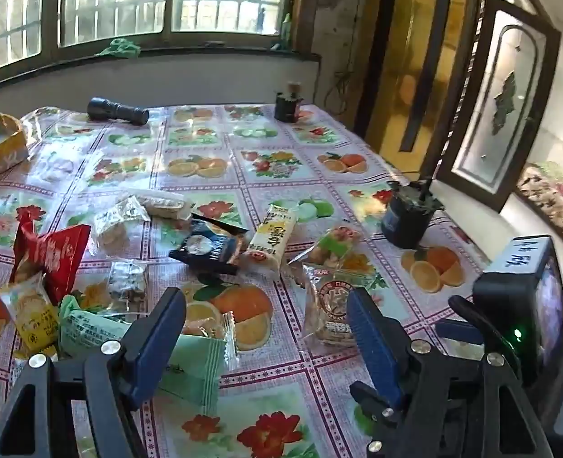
Q1. If I drew a straight line from the spot at pixel (x=401, y=154) to the spot at pixel (x=431, y=68), how long would it be in centimetres? Use a full sentence.
A1. The distance separating the spot at pixel (x=401, y=154) and the spot at pixel (x=431, y=68) is roughly 50.4 centimeters.

Q2. Who's closer to the camera, the spot at pixel (x=401, y=154) or the spot at pixel (x=431, y=68)? Use a full sentence.
A2. Comparing how far the spot at pixel (x=401, y=154) and the spot at pixel (x=431, y=68) are from the camera, the nearer is the spot at pixel (x=431, y=68).

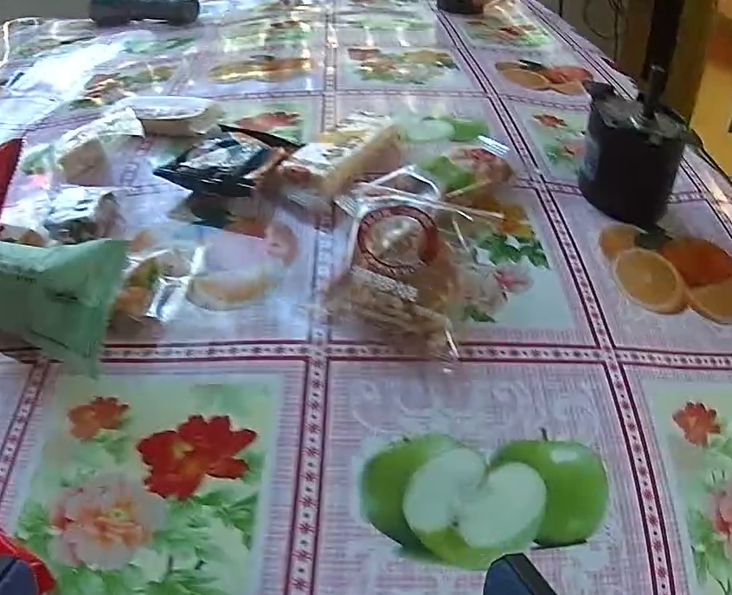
Q3. If I drew a straight line from the spot at pixel (x=167, y=174) to the spot at pixel (x=340, y=225), how long would it be in centimetres? Use a full sentence.
A3. The distance separating the spot at pixel (x=167, y=174) and the spot at pixel (x=340, y=225) is roughly 9.8 centimeters.

Q4. Who's closer to the camera, the spot at pixel (x=49, y=285) or the spot at pixel (x=538, y=333)? Use a full sentence.
A4. Comparing how far the spot at pixel (x=49, y=285) and the spot at pixel (x=538, y=333) are from the camera, the nearer is the spot at pixel (x=49, y=285).

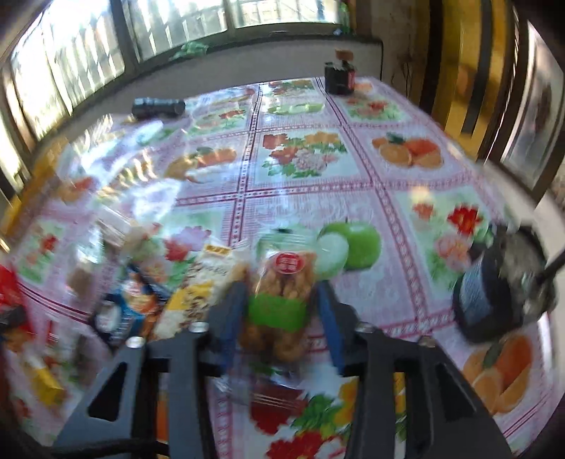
Q5. If I drew a straight line from the spot at pixel (x=139, y=257) to the spot at pixel (x=321, y=52), how long would it be in centimetres? Use a full sentence.
A5. The distance separating the spot at pixel (x=139, y=257) and the spot at pixel (x=321, y=52) is roughly 116.4 centimeters.

Q6. Who's closer to the camera, the spot at pixel (x=139, y=257) or the spot at pixel (x=321, y=52)? Use a full sentence.
A6. Comparing how far the spot at pixel (x=139, y=257) and the spot at pixel (x=321, y=52) are from the camera, the nearer is the spot at pixel (x=139, y=257).

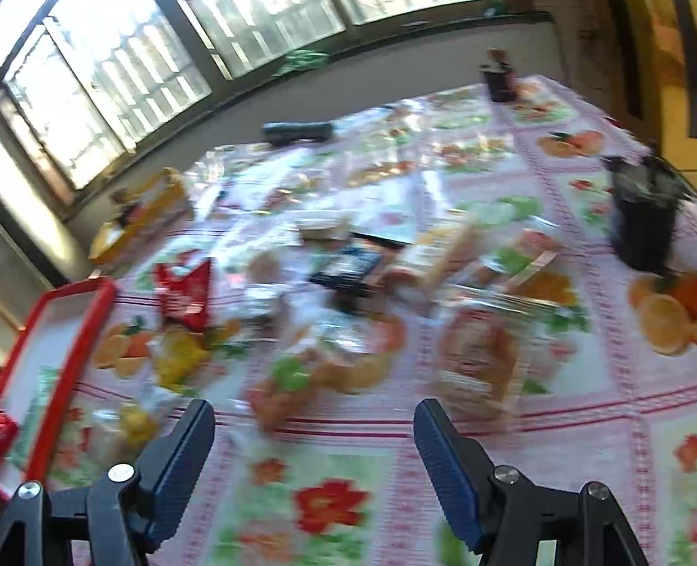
Q7. If I drew a straight line from the spot at pixel (x=539, y=391) to the spot at pixel (x=419, y=37), how long would it be in centimetres? Use a full sentence.
A7. The distance separating the spot at pixel (x=539, y=391) and the spot at pixel (x=419, y=37) is roughly 127.7 centimeters.

Q8. Who's closer to the camera, the spot at pixel (x=419, y=37) or the spot at pixel (x=363, y=434)? Use a full sentence.
A8. Comparing how far the spot at pixel (x=419, y=37) and the spot at pixel (x=363, y=434) are from the camera, the nearer is the spot at pixel (x=363, y=434).

